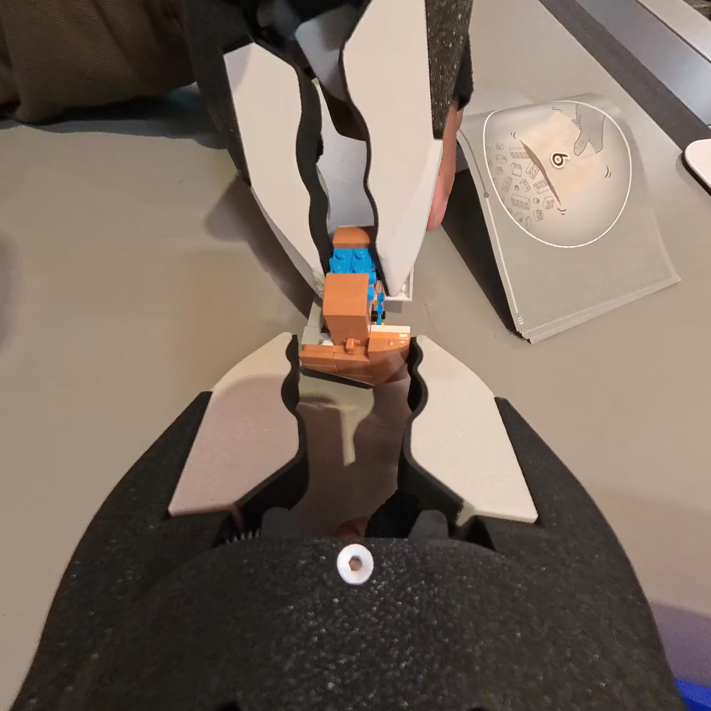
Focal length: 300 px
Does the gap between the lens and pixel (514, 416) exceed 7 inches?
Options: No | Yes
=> No
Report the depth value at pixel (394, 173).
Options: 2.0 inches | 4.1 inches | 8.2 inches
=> 4.1 inches
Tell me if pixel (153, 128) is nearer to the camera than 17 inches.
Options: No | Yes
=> Yes
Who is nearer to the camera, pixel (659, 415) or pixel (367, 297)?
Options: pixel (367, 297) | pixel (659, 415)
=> pixel (367, 297)
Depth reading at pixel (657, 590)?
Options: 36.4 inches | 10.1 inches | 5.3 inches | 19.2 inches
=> 5.3 inches
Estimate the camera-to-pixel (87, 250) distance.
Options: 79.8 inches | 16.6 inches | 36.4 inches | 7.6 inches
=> 7.6 inches
